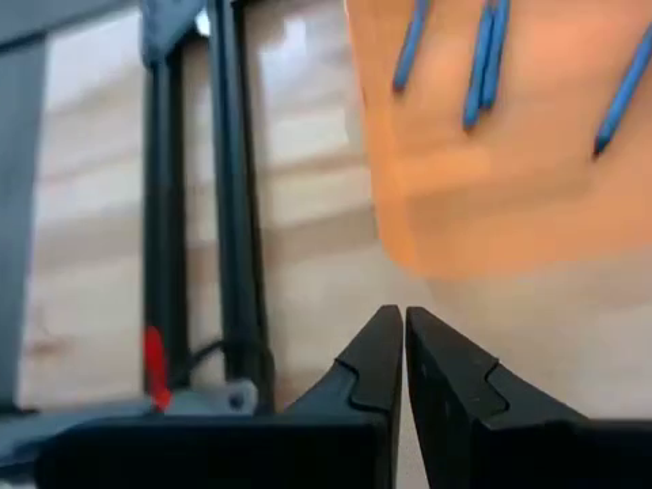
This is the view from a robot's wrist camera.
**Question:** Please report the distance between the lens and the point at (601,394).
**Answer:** approximately 20.5 centimeters

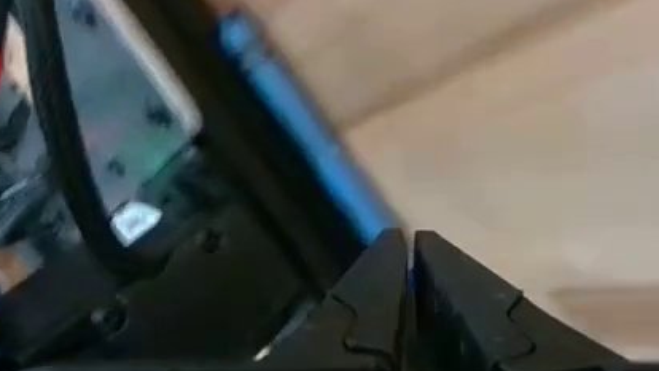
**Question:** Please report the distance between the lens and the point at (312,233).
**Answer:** approximately 13.6 centimeters

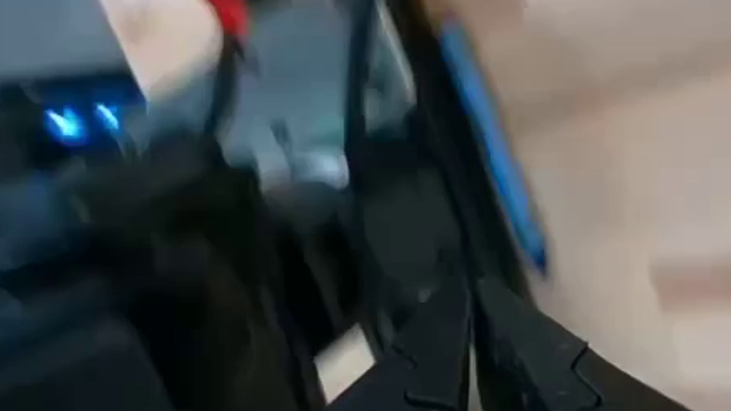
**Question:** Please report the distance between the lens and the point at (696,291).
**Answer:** approximately 15.5 centimeters

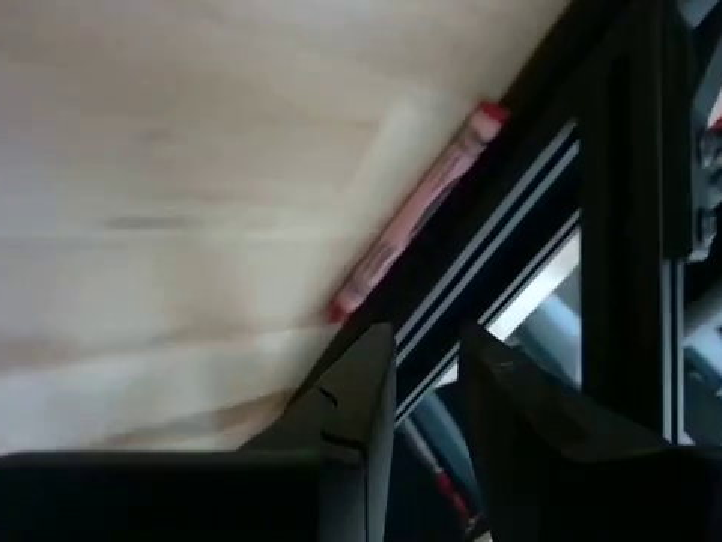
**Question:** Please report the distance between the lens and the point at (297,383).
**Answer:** approximately 19.9 centimeters

